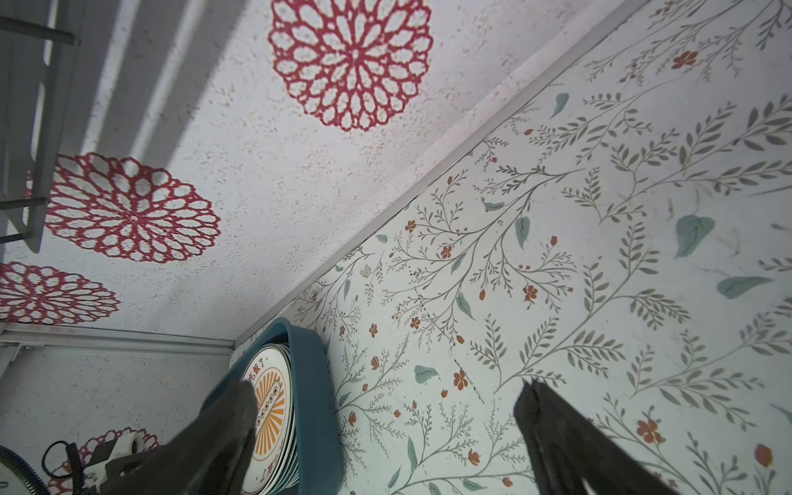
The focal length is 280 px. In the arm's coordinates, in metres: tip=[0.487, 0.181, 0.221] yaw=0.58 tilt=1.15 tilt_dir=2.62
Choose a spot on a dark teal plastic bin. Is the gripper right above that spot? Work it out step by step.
Dark teal plastic bin: pixel (317, 428)
Where the gripper would land: (566, 396)
Error right in the image ~ -0.272 m
Error up in the image ~ -0.031 m
Image right, in the arm's axes = (cos(yaw), sin(yaw)) = (cos(0.58), sin(0.58)) = (0.836, 0.548)
Image up, in the arm's axes = (-sin(yaw), cos(yaw)) = (-0.548, 0.836)
Move = error right * image right + error up * image up = -0.272 * (0.836, 0.548) + (-0.031) * (-0.548, 0.836) = (-0.210, -0.175) m
Target = tip + move = (0.487, 0.181) + (-0.210, -0.175) = (0.277, 0.006) m
Length of the move = sqrt((-0.210)**2 + (-0.175)**2) = 0.273 m
Lined up (within 0.02 m)? 0.273 >= 0.02, so no
